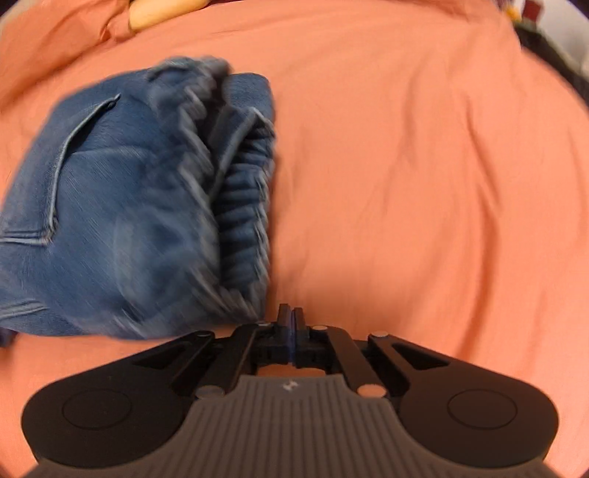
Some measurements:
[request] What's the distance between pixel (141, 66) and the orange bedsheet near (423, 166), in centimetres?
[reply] 42.7 centimetres.
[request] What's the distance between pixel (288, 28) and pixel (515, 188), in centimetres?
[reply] 36.4 centimetres.
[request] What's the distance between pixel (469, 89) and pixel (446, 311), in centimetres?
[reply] 27.2 centimetres.
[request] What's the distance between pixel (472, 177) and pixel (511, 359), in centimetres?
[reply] 15.8 centimetres.
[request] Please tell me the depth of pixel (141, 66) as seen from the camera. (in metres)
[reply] 0.312 metres.
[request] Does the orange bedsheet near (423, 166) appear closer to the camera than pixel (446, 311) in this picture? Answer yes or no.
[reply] No.
